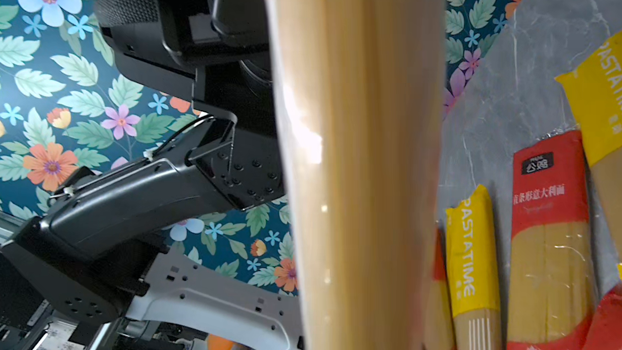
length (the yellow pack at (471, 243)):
0.138 metres
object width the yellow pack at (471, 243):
0.062 metres
